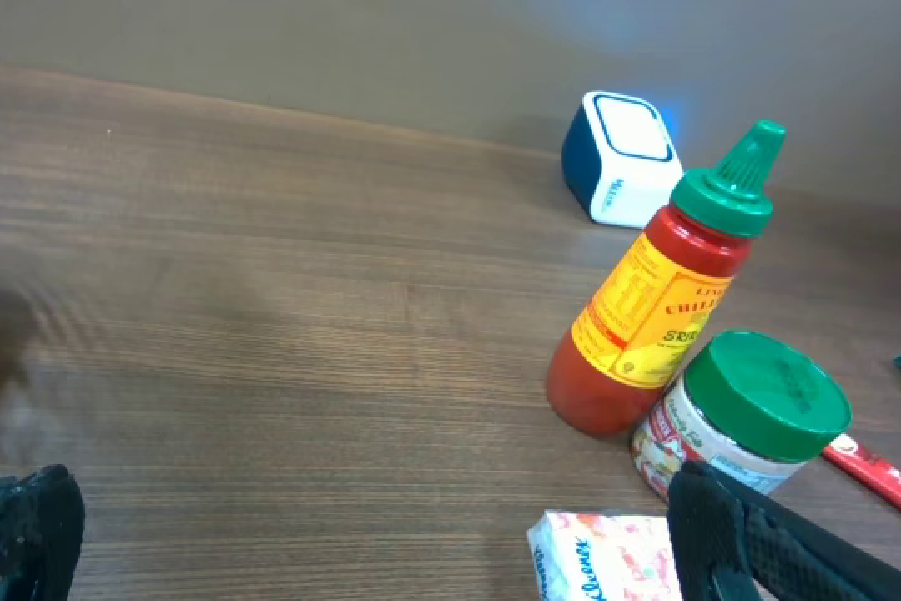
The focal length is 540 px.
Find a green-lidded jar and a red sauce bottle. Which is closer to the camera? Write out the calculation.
Green-lidded jar: at (751, 411), depth ~ 24.2 cm
Red sauce bottle: at (629, 339), depth ~ 27.4 cm
Compare the depths: 24.2 < 27.4
Answer: green-lidded jar
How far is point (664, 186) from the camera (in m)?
0.503
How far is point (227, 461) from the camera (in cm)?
26.4
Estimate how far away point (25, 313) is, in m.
0.309
